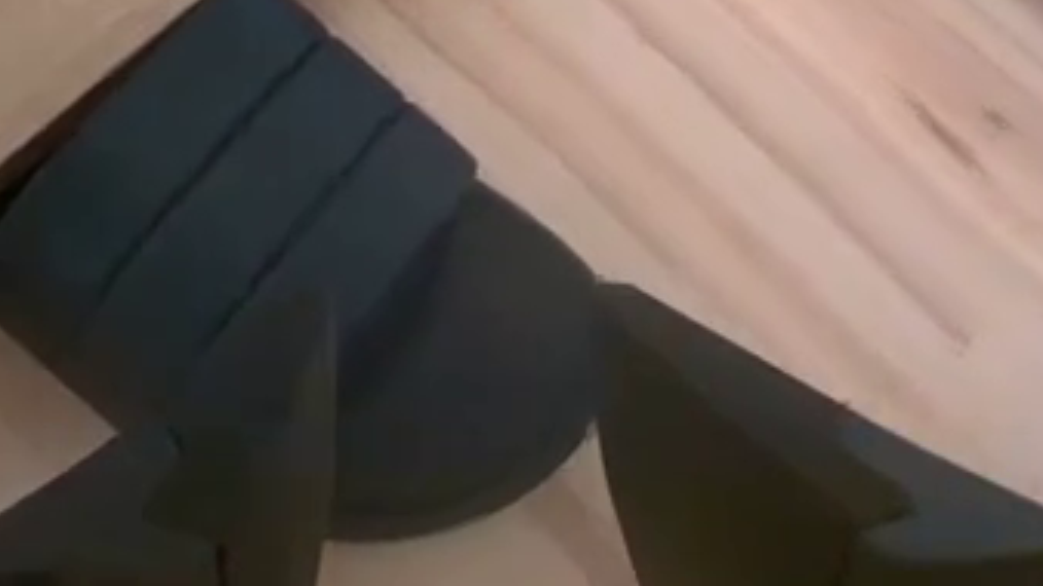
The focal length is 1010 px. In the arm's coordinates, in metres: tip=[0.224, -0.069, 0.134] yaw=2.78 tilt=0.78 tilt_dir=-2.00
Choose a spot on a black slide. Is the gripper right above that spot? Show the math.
Black slide: pixel (236, 229)
Going straight down, the gripper lands at: (397, 452)
Error right in the image: about -0.036 m
Error up in the image: about 0.041 m
Image right, in the arm's axes = (cos(yaw), sin(yaw)) = (cos(2.78), sin(2.78)) = (-0.935, 0.354)
Image up, in the arm's axes = (-sin(yaw), cos(yaw)) = (-0.354, -0.935)
Move = error right * image right + error up * image up = -0.036 * (-0.935, 0.354) + 0.041 * (-0.354, -0.935) = (0.019, -0.051) m
Goal = tip + move = (0.224, -0.069) + (0.019, -0.051) = (0.243, -0.120) m
Distance to move = sqrt(0.019^2 + (-0.051)^2) = 0.054 m
Lined up (within 0.02 m)? 0.054 >= 0.02, so no
